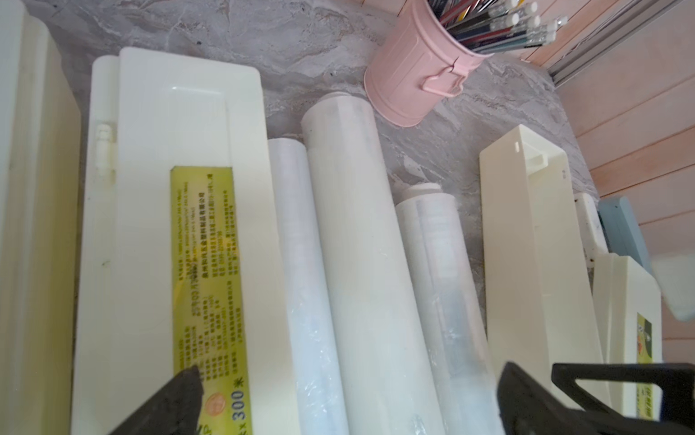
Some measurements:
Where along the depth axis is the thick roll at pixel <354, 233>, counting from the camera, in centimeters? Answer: 22.9cm, roughly.
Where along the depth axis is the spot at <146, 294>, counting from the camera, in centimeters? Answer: 13.5cm, roughly.
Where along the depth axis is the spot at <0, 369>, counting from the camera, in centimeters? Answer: 11.3cm, roughly.
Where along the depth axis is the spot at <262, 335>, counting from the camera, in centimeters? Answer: 14.9cm, roughly.
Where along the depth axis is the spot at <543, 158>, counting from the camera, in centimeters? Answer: 39.1cm, roughly.
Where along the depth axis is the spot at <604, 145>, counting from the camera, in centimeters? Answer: 58.8cm, roughly.
